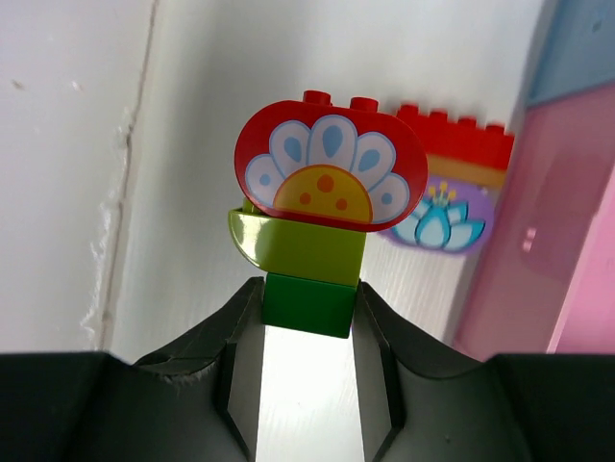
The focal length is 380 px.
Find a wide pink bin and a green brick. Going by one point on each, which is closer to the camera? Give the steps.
Wide pink bin: at (506, 279), depth: about 20.2 cm
Green brick: at (307, 310), depth: about 13.1 cm
Comparison: 13.1 < 20.2
Closer: green brick
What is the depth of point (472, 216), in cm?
19.6
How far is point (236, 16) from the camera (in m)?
0.199
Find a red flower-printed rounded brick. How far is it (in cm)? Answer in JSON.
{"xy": [330, 164], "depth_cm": 12.1}
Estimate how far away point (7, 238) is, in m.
0.200
